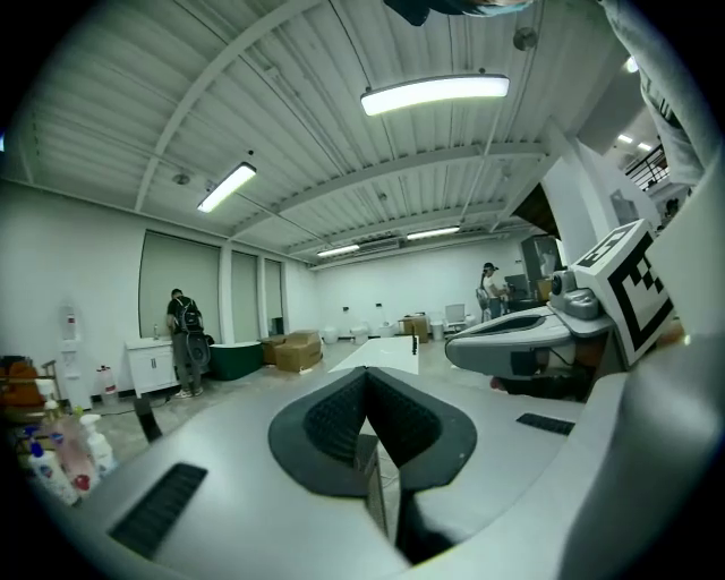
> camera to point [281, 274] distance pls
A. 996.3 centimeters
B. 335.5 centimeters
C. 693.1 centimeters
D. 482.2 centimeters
D
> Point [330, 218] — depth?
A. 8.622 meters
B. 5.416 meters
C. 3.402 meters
C
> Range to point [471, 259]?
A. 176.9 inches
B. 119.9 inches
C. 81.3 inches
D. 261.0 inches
A
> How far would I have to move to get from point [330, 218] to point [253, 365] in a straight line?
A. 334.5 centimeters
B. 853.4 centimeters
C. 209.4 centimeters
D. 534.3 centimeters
A
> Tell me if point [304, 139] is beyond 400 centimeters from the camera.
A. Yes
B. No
B
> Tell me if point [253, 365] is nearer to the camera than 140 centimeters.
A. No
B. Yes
A
